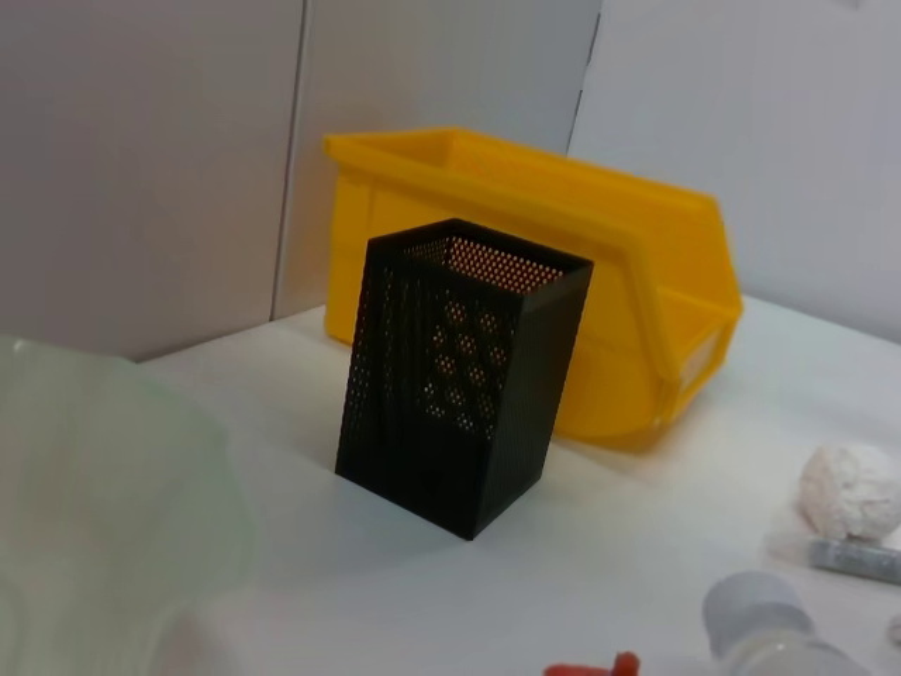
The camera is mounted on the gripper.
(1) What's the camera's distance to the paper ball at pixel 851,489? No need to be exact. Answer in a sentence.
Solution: The paper ball at pixel 851,489 appears at a camera distance of 39 centimetres.
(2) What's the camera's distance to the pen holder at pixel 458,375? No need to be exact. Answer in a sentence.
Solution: The pen holder at pixel 458,375 appears at a camera distance of 33 centimetres.
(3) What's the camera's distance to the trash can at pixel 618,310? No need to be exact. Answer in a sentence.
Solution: The trash can at pixel 618,310 appears at a camera distance of 41 centimetres.
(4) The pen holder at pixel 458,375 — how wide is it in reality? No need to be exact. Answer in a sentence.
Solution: Side to side, the width of the pen holder at pixel 458,375 is about 10 centimetres.
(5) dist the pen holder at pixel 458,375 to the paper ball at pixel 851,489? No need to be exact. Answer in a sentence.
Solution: The straight-line distance between the pen holder at pixel 458,375 and the paper ball at pixel 851,489 is 19 centimetres.
